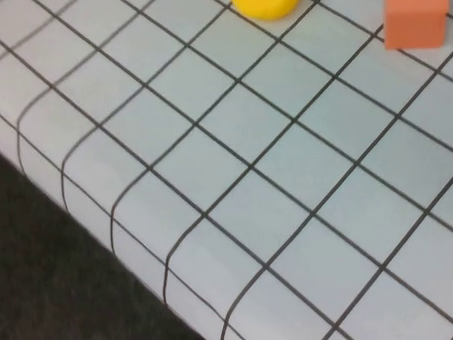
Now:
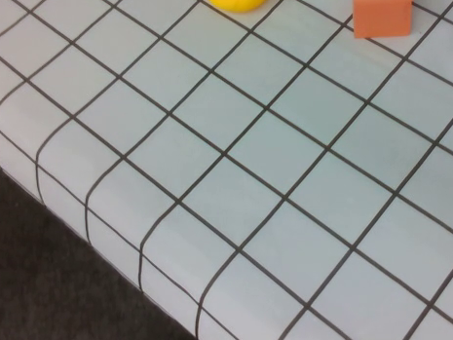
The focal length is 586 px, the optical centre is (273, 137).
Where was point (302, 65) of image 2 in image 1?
[331, 76]
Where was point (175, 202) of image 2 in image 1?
[202, 215]
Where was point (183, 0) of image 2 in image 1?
[210, 7]
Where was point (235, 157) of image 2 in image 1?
[262, 170]
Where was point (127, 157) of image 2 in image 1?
[153, 168]
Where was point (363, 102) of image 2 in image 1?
[394, 116]
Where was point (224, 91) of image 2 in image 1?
[251, 101]
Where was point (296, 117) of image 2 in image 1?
[325, 130]
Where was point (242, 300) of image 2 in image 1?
[268, 318]
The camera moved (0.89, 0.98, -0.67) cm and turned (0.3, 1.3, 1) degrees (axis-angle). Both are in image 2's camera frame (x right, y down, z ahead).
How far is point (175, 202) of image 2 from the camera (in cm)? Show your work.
In image 1: (202, 215)
Lens distortion: small
With the camera's turn undone = (202, 215) rotated by (-0.3, -1.3, -1) degrees = (190, 220)
Disparity in y = 220 - 202 = 18 px
Pixels from centre = 220 - 137 = 83 px
Depth = (focal length * move down - pixels from centre * move ahead) / disparity = (586 * 0.98 - 83 * (-0.67)) / 18 = (574.28 - (-55.61)) / 18 = 629.89 / 18 = 35.0 cm
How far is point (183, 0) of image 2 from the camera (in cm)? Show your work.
In image 1: (210, 7)
Lens distortion: small
With the camera's turn undone = (210, 7) rotated by (-0.3, -1.3, -1) degrees = (194, 11)
Disparity in x = 194 - 183 = 11 px
Pixels from centre = 194 - 273 = -79 px
Depth = (focal length * move right - pixels from centre * move ahead) / disparity = (586 * 0.89 - (-79) * (-0.67)) / 11 = (521.54 - 52.93) / 11 = 468.61 / 11 = 42.6 cm
